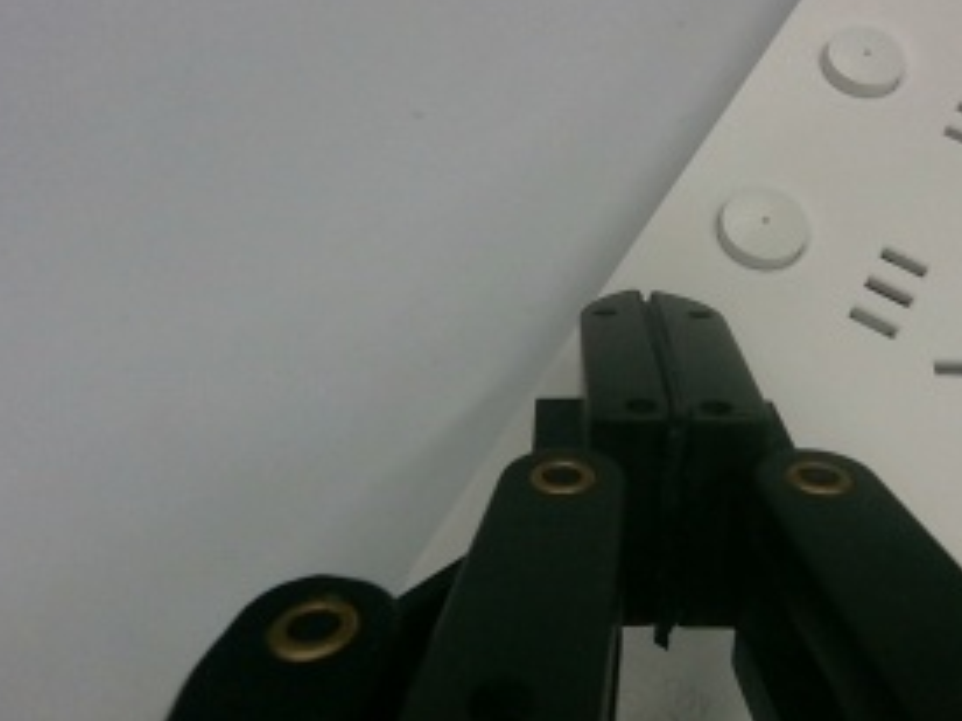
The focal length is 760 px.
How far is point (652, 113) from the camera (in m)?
0.173
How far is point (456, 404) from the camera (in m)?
0.145
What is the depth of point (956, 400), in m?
0.113
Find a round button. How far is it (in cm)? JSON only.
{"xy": [862, 57], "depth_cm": 13.7}
